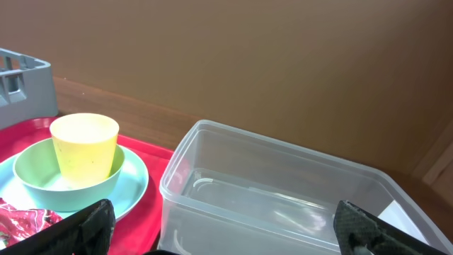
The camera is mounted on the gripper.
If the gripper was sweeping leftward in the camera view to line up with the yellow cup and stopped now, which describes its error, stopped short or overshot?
Stopped short

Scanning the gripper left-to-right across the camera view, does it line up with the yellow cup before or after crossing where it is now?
Before

